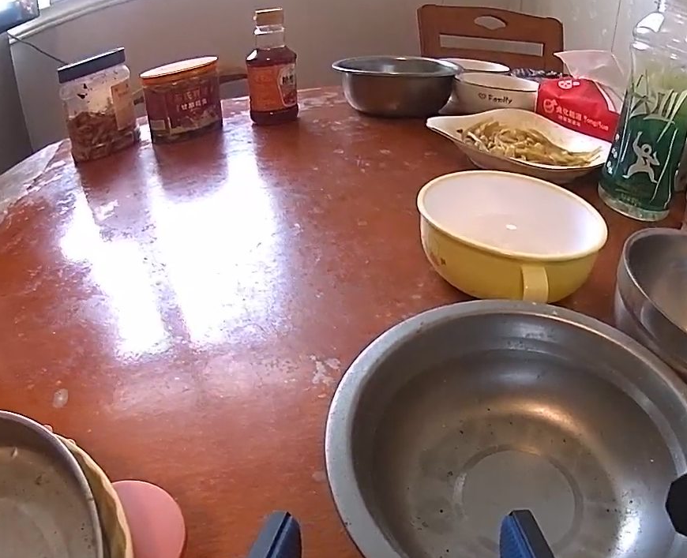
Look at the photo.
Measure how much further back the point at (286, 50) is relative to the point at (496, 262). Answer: about 321 millimetres
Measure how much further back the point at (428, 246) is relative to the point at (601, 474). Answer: about 102 millimetres
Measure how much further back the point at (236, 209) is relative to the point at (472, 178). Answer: about 76 millimetres
